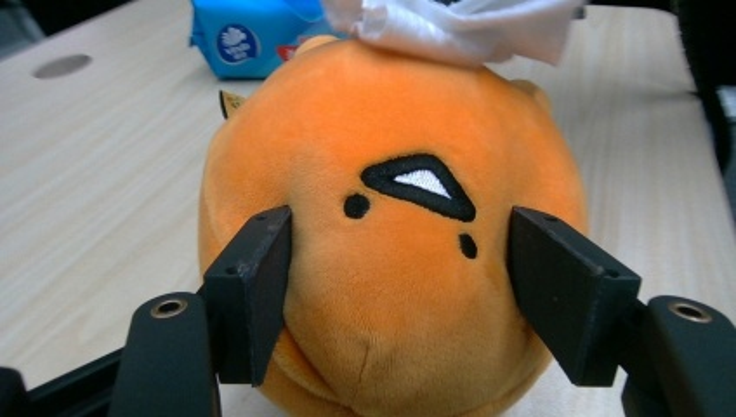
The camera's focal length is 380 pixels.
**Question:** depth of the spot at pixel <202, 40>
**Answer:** 285 mm.

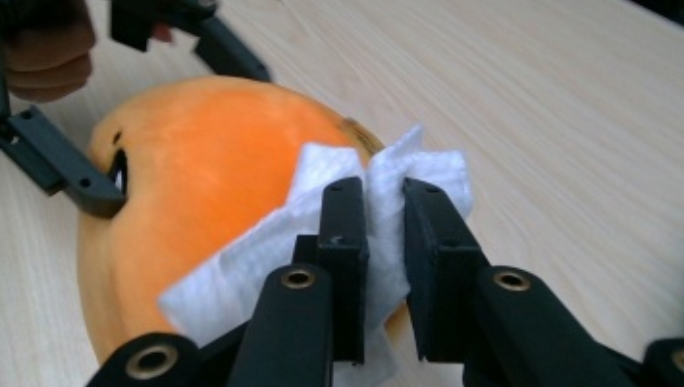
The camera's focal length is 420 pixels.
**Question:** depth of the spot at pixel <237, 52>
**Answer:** 172 mm.

